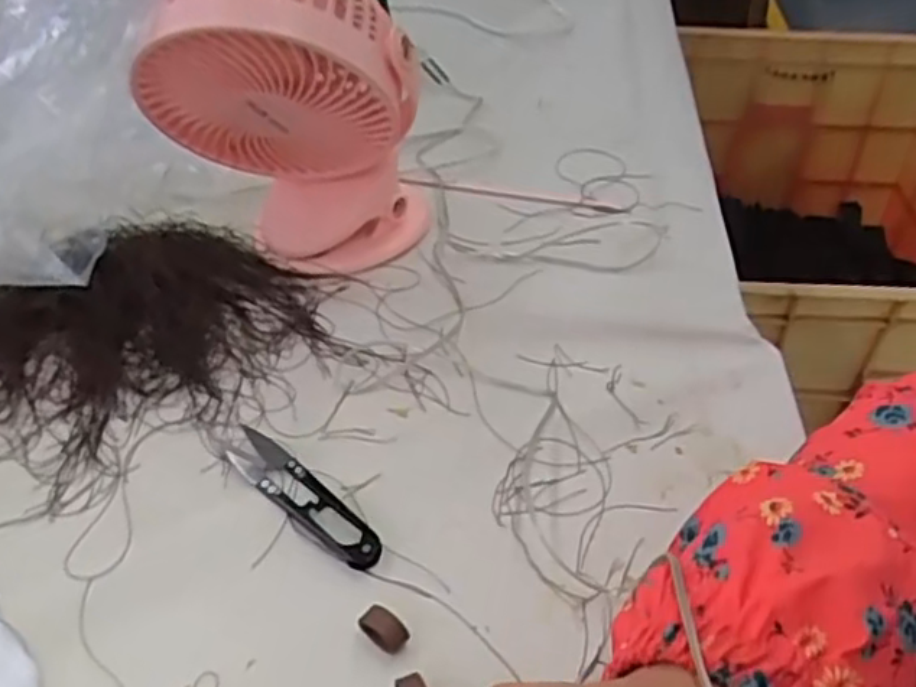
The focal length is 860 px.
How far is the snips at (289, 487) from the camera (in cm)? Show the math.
Endpoints: (232, 446), (372, 567)
Actual size ≈ 8.7 cm
Size in pixels = √((372 − 232)² + (567 − 446)²) = 185 px
Depth = focal length × actual size / size in pixels = 860 × 8.7 / 185 = 40.4 cm
